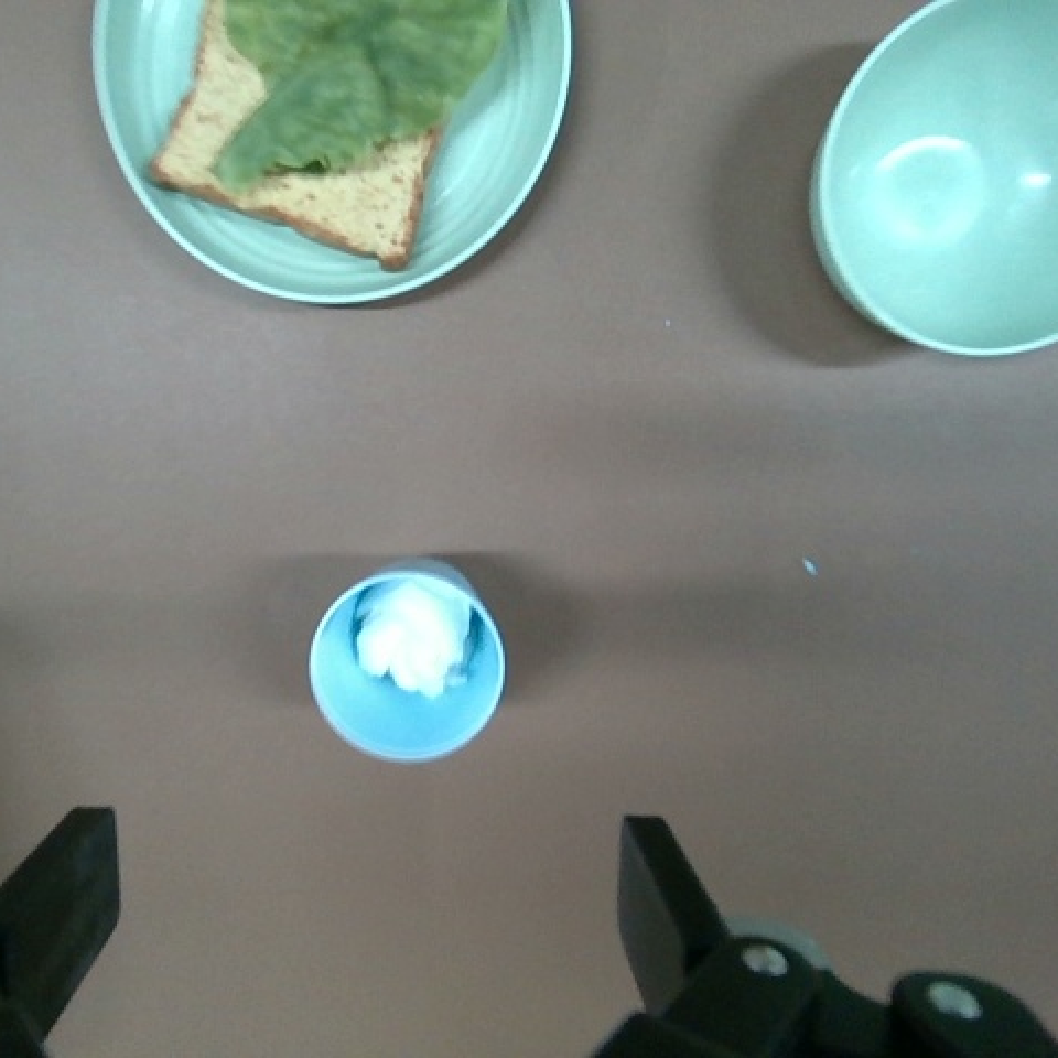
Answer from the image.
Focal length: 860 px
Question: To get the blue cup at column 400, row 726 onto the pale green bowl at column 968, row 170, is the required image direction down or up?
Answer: up

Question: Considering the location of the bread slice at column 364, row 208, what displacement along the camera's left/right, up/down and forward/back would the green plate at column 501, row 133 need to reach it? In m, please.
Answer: left: 0.06 metres, then down: 0.04 metres, then back: 0.01 metres

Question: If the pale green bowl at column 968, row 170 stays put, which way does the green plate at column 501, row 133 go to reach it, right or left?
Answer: right

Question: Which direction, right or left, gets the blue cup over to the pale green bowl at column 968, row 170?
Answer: right

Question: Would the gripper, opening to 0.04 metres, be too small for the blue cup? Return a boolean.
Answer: true

